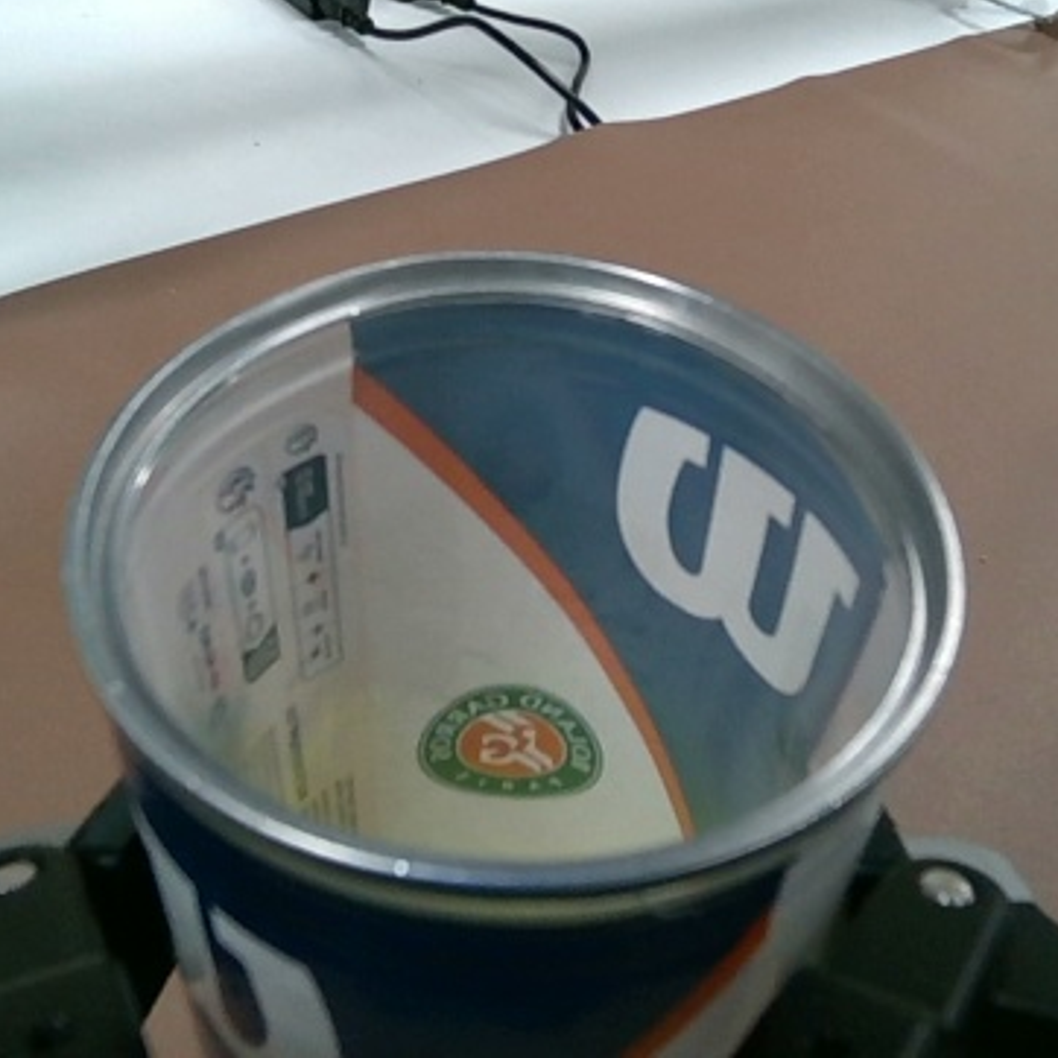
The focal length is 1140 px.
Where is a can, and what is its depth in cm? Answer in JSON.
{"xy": [518, 597], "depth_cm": 17.3}
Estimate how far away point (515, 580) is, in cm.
17.1
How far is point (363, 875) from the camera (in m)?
0.09
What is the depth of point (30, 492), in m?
0.36
